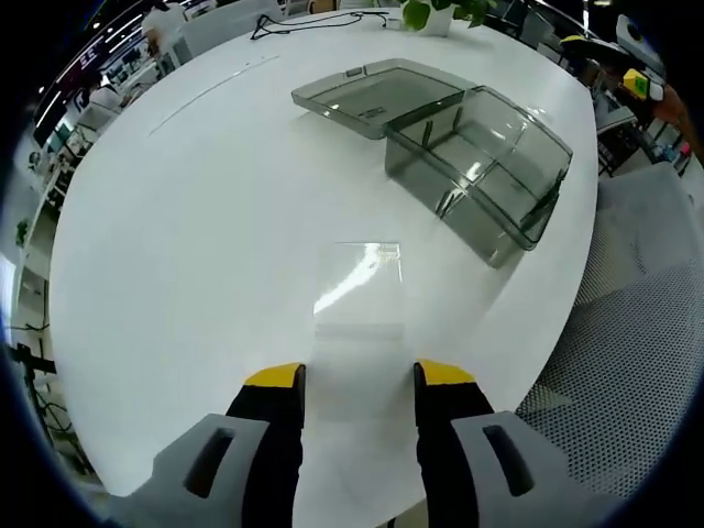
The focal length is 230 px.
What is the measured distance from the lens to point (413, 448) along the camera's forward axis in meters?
0.102

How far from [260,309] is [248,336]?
19 millimetres

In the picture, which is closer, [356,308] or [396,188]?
[356,308]

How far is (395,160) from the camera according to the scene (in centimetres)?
14.4

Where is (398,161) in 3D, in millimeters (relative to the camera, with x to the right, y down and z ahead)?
(28, -68, 143)

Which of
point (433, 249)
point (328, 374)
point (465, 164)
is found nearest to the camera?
point (328, 374)

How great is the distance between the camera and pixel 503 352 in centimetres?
12.0

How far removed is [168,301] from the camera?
0.436 feet

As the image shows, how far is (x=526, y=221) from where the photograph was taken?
0.460 feet

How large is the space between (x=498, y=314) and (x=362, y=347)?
91mm

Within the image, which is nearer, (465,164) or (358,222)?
(358,222)

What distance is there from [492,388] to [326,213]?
0.528ft

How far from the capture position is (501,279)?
0.137 m

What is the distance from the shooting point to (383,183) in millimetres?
164

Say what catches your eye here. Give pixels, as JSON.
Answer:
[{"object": "flat clear divider", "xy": [359, 282]}]

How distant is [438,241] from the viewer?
0.147 meters

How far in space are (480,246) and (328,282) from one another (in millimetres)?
103

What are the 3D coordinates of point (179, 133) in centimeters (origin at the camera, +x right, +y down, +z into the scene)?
(-24.4, -17.8, 21.1)
